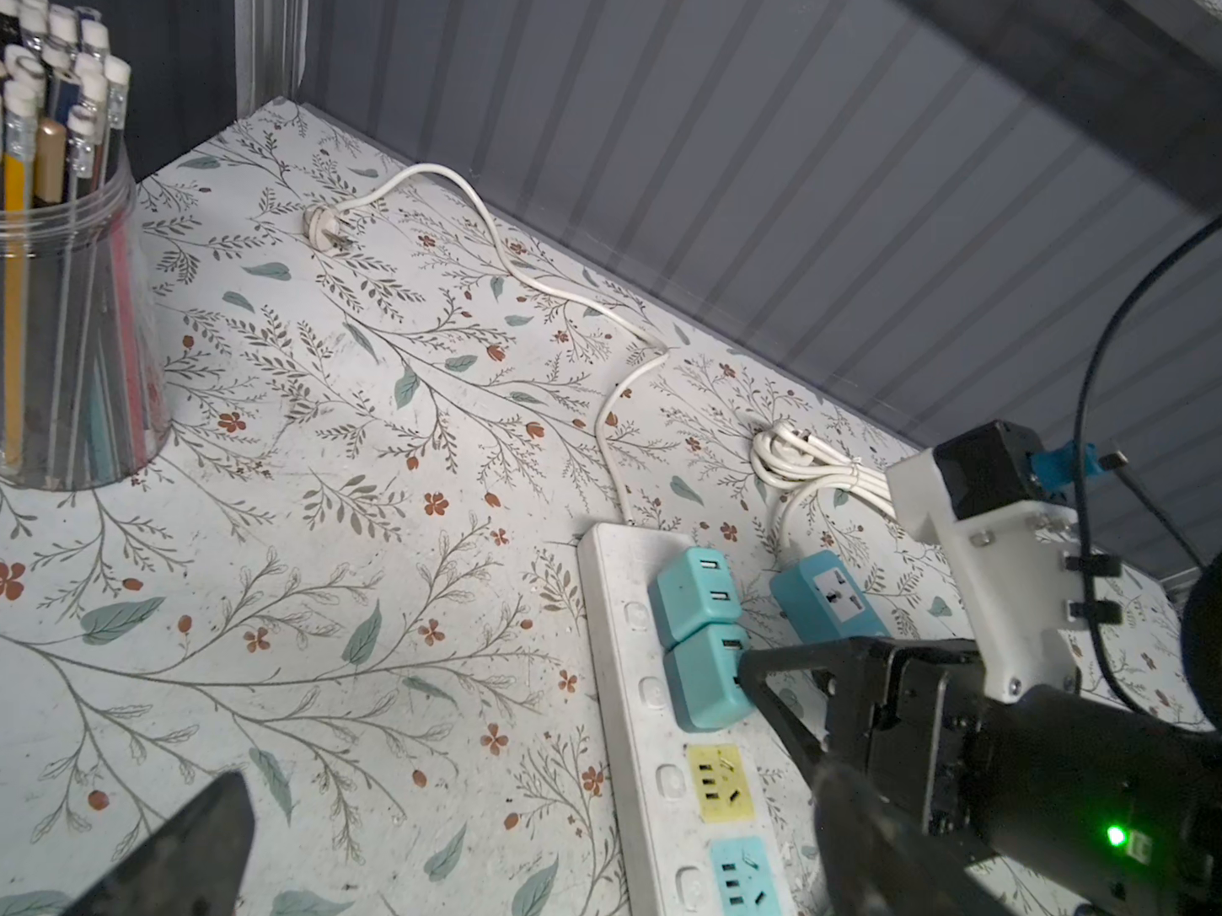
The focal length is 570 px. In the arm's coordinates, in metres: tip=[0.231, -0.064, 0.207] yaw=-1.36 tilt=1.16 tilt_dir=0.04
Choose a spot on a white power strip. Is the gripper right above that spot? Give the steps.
White power strip: at (692, 894)
Going straight down, the gripper lands at: (358, 898)
Gap right in the picture ≈ 0.147 m
Gap up in the picture ≈ 0.002 m
Picture right, in the arm's axes = (cos(yaw), sin(yaw)) = (cos(-1.36), sin(-1.36)) = (0.209, -0.978)
Picture up, in the arm's axes = (-sin(yaw), cos(yaw)) = (0.978, 0.209)
Move = gap right × picture right + gap up × picture up = 0.147 × (0.209, -0.978) + 0.002 × (0.978, 0.209) = (0.033, -0.143) m
Goal = tip + move = (0.231, -0.064) + (0.033, -0.143) = (0.264, -0.207) m
Length of the move = √(0.033² + (-0.143)²) = 0.147 m
Lined up (within 0.02 m)? 0.147 ≥ 0.02, so no
